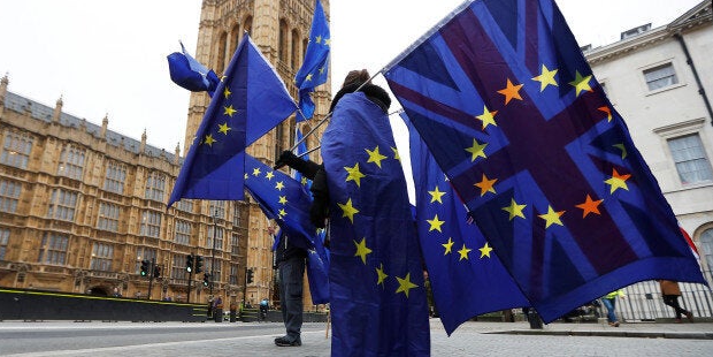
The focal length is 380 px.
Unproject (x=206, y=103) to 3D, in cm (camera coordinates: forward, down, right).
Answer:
(4541, -905, -1806)

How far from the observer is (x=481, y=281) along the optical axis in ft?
10.3

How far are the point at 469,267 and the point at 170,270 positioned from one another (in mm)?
36969

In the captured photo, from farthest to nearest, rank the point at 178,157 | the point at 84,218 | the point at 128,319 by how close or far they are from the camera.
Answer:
the point at 178,157 → the point at 84,218 → the point at 128,319

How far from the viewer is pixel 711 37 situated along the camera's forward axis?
15.6 metres

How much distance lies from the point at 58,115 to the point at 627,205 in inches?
1476

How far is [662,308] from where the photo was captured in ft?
42.7

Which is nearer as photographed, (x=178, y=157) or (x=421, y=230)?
(x=421, y=230)

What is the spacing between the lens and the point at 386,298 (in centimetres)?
236

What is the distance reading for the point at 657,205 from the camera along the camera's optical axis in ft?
7.14

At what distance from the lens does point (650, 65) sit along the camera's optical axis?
16.4 m

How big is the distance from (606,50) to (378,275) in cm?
1970

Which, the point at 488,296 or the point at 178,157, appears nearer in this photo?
the point at 488,296

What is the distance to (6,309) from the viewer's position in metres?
11.9

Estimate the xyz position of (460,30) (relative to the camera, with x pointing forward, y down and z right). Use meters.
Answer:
(2.65, -1.04, 0.73)

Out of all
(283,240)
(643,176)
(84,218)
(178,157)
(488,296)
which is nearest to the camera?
(643,176)

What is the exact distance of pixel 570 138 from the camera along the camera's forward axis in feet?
7.66

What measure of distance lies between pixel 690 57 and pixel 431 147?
63.8 ft

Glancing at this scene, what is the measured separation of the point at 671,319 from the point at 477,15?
12559 millimetres

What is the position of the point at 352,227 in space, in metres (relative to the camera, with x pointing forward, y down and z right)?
(2.39, 0.31, -0.03)

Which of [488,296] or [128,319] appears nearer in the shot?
[488,296]

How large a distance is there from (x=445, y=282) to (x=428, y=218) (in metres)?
0.55

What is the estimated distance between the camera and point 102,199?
3148cm
